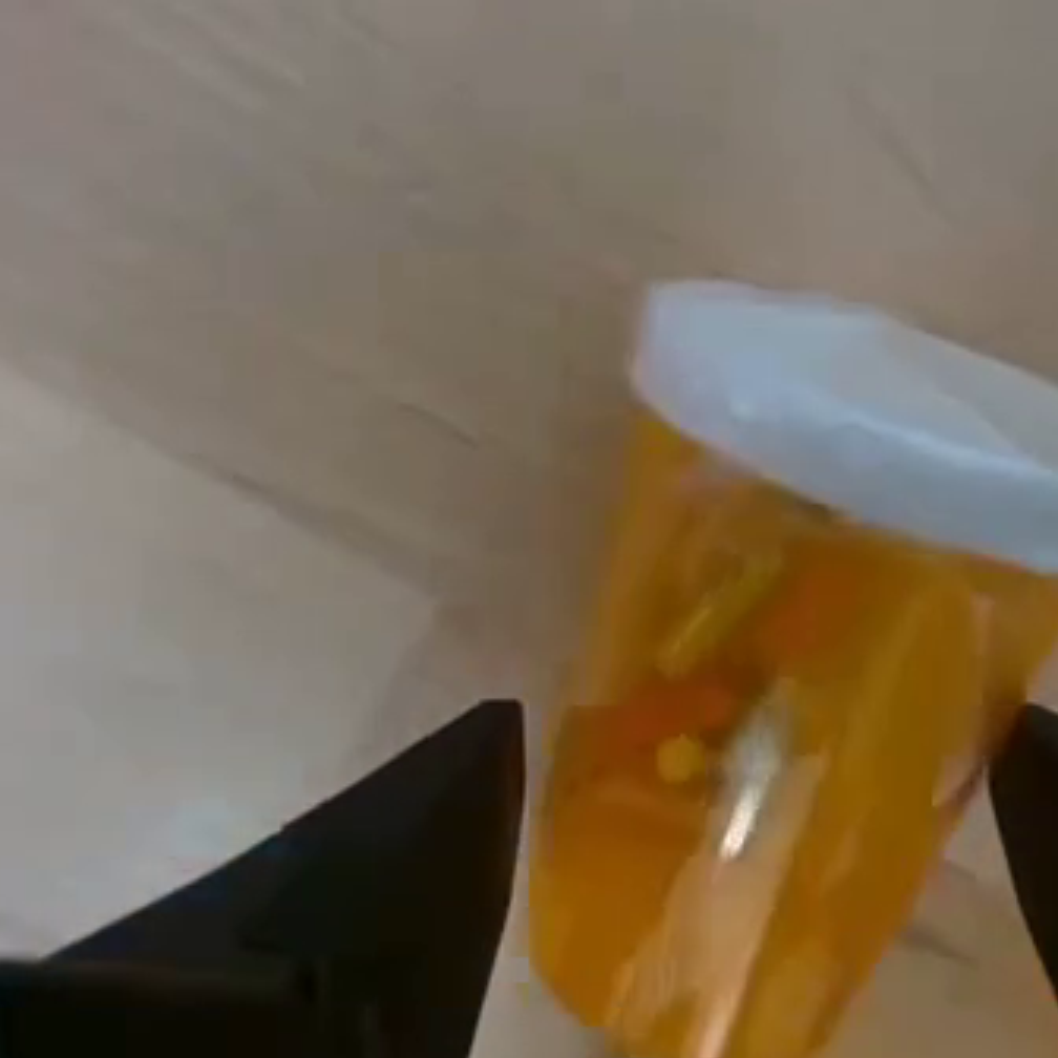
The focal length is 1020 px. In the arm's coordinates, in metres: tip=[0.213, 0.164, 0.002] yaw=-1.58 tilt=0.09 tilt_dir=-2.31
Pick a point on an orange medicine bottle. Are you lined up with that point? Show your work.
Orange medicine bottle: pixel (788, 710)
Spot straight below the gripper: (776, 738)
Gap right in the picture ≈ 0.000 m
Gap up in the picture ≈ 0.008 m
Picture right, in the arm's axes = (cos(yaw), sin(yaw)) = (cos(-1.58), sin(-1.58)) = (-0.009, -1.000)
Picture up, in the arm's axes = (-sin(yaw), cos(yaw)) = (1.000, -0.009)
Move = gap right · picture right + gap up · picture up = 0.000 · (-0.009, -1.000) + 0.008 · (1.000, -0.009) = (0.008, 0.000) m
New position = tip + move = (0.213, 0.164) + (0.008, 0.000) = (0.221, 0.164) m
Distance to move = √(0.008² + 0.000²) = 0.008 m
Lined up (within 0.02 m)? 0.008 < 0.02, so yes
